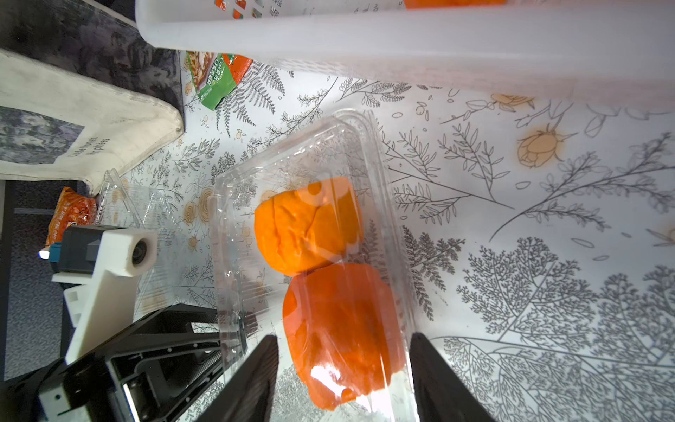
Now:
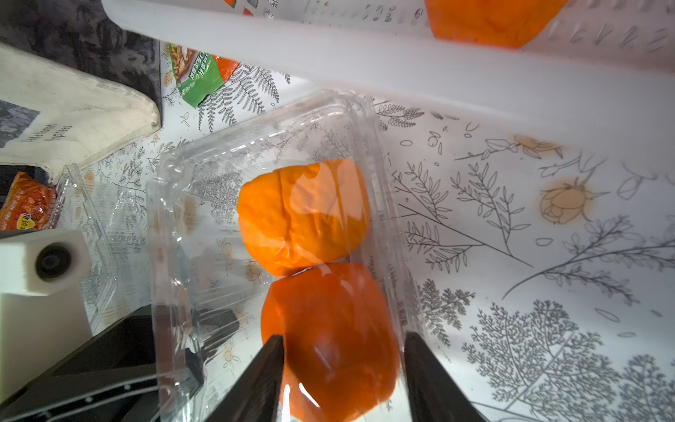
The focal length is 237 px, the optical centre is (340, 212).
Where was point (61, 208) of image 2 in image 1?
[102, 213]
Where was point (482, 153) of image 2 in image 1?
[464, 114]
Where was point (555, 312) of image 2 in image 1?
[537, 247]
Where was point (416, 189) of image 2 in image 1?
[408, 154]
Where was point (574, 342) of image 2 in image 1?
[555, 271]
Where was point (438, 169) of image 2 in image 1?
[426, 134]
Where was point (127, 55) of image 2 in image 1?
[153, 72]
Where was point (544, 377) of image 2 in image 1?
[531, 306]
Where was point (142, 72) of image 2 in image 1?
[166, 85]
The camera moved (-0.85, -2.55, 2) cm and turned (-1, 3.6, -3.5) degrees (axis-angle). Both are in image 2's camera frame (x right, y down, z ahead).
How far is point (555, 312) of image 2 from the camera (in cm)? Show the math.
In image 1: (537, 247)
Lens distortion: small
With the camera's turn undone = (537, 247) rotated by (1, -3.6, 3.5) degrees = (510, 252)
Shift in y = 252 - 312 = -60 px
Pixels from centre = 252 - 212 = 40 px
Depth = (focal length * move down - pixels from centre * move ahead) / shift = (237 * (-2.55) - 40 * 2) / (-60) = (-604.35 - 80) / (-60) = -684.35 / (-60) = 11.4 cm
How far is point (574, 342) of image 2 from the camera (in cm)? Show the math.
In image 1: (555, 271)
Lens distortion: small, but non-square pixels can throw off triangulation
Depth ≈ 11.6 cm
